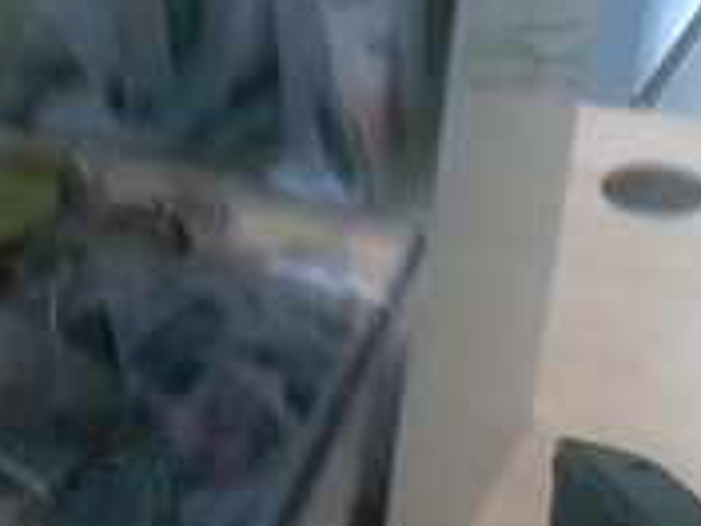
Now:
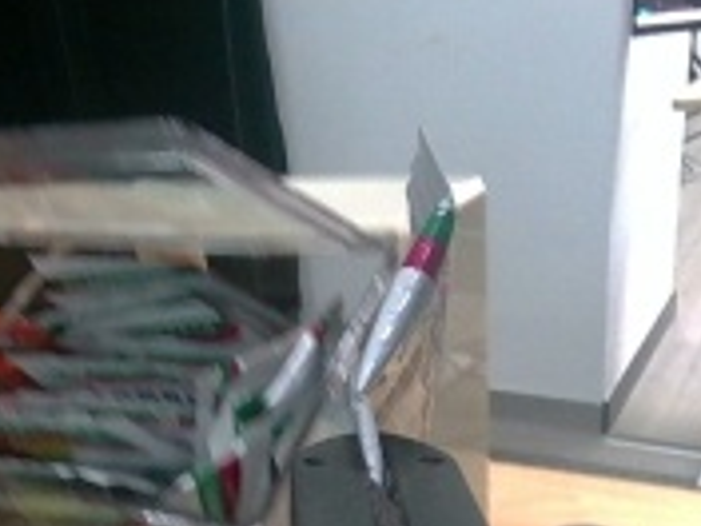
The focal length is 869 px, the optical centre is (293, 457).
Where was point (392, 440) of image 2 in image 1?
moved
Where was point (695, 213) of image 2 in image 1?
out of view
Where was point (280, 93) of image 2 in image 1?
out of view
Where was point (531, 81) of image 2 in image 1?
out of view
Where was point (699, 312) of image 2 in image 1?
out of view
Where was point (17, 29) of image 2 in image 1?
out of view
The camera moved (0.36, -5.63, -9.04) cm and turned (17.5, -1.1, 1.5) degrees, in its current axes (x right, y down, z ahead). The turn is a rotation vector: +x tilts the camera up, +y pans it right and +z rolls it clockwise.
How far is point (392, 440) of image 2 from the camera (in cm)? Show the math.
Match in image 1: it moved, so can't triangulate
Depth by eye ≈ 12.1 cm
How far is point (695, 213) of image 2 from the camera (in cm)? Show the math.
Match in image 1: out of view, so can't triangulate
Depth by eye ≈ 329.2 cm
